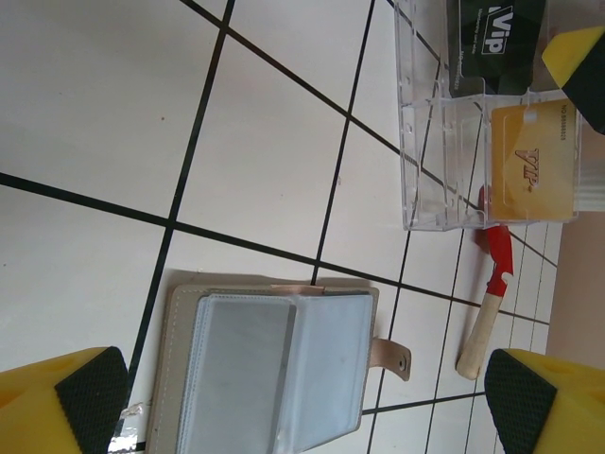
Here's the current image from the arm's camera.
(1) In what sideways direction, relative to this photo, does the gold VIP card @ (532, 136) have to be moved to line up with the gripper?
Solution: left
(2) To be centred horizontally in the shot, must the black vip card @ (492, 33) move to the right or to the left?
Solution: left
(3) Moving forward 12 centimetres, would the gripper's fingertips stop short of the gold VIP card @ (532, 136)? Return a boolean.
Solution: true
